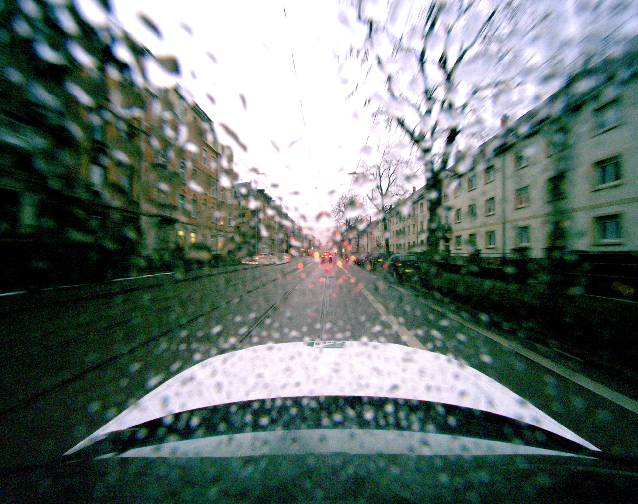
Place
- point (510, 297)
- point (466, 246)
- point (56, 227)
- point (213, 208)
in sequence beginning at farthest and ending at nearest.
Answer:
1. point (213, 208)
2. point (466, 246)
3. point (56, 227)
4. point (510, 297)

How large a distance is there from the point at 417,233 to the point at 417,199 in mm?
24541

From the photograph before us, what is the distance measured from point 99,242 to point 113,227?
9.72 m

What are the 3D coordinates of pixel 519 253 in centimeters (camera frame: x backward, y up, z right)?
(-1856, -23, 1526)

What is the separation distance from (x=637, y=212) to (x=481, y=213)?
1194cm

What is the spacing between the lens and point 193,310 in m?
6.39

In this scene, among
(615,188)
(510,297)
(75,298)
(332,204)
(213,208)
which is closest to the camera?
(510,297)

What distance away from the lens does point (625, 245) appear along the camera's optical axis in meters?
11.9

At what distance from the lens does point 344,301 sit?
7603 mm

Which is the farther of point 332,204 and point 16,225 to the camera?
point 332,204

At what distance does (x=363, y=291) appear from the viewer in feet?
32.2

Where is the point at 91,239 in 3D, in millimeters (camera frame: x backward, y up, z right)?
(-11451, 522, -11129)

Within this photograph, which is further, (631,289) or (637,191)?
(637,191)

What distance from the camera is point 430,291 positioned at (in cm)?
933

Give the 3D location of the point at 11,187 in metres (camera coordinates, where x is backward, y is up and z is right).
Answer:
(-11.50, 2.99, -15.02)

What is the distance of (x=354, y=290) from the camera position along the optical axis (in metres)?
10.00

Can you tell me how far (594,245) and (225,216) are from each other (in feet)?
133

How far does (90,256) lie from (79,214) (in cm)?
810

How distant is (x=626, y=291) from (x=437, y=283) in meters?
4.99

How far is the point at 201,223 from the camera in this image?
3206cm

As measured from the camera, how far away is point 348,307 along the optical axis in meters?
6.94

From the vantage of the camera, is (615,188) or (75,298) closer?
(75,298)

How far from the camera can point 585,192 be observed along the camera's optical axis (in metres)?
13.8
